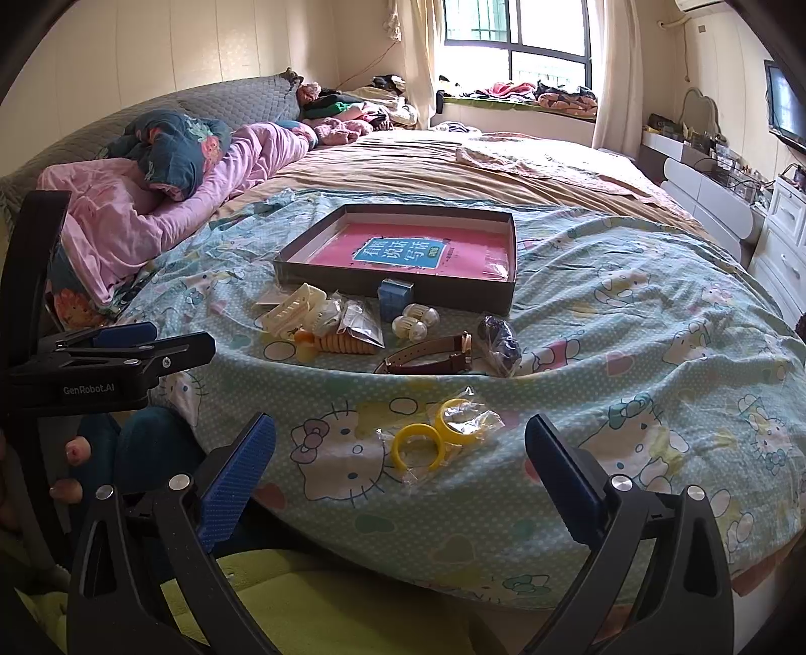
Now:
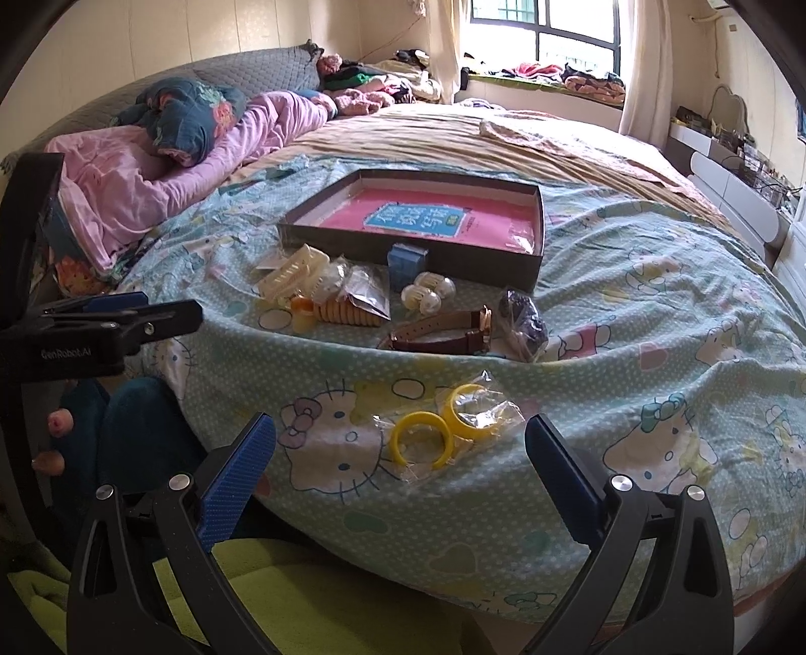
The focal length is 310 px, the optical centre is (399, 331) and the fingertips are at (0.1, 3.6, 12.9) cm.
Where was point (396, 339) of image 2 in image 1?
[390, 364]
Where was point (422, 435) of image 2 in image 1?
[418, 443]
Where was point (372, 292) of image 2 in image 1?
[367, 324]
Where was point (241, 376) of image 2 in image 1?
[252, 403]
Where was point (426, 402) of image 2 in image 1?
[420, 416]
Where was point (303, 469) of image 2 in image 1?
[315, 481]
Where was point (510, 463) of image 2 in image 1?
[494, 461]
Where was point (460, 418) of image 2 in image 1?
[450, 427]
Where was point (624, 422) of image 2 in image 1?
[592, 422]
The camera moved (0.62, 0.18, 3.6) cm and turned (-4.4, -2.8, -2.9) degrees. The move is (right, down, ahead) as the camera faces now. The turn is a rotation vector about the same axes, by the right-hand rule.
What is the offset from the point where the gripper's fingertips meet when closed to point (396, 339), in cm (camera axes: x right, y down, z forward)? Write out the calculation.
Match in image 1: (390, 364)
Lens distortion: small
Without the rotation = (390, 364) rotated by (4.4, 2.8, 2.9) degrees = (404, 340)
Shift in x = 404 - 396 = 8 px, too small to triangulate
Depth by eye ≈ 22.3 cm
Right of the camera = (x - centre x) · depth / focal length = (396 - 399) · 22.3 / 310 = -0.2 cm
Down from the camera = (y - centre y) · depth / focal length = (339 - 331) · 22.3 / 310 = 0.6 cm
Offset = (right, down, depth) - fingertips = (-0.2, 0.6, 22.3) - (0.1, 3.6, 12.9) = (-0.3, -3.0, 9.4) cm
Between the fingers? no
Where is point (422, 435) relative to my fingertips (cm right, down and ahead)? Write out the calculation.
Match in image 1: (418, 443)
Lens distortion: too large to triangulate
Depth by eye ≈ 17.8 cm
Right of the camera ≈ 1.4 cm
Down from the camera ≈ 6.2 cm
Offset = (right, down, depth) - fingertips = (1.4, 6.2, 17.8) - (0.1, 3.6, 12.9) = (1.3, 2.6, 4.9) cm
Between the fingers? no
